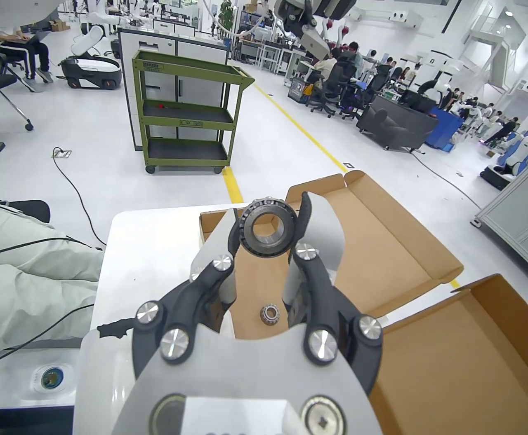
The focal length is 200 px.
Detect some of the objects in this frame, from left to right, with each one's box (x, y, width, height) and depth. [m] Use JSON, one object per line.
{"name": "gray metal cabinet", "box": [119, 28, 108, 122], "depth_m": 1.398}
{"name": "green tool cart", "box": [132, 50, 122, 123], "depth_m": 1.498}
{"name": "brown cardboard box", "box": [200, 171, 263, 168], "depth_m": 0.413}
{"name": "black office chair", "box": [305, 63, 43, 55], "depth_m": 3.368}
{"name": "black office chair", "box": [337, 56, 20, 26], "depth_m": 3.094}
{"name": "black office chair", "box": [339, 73, 49, 46], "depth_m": 3.481}
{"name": "black office chair", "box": [389, 67, 14, 14], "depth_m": 3.006}

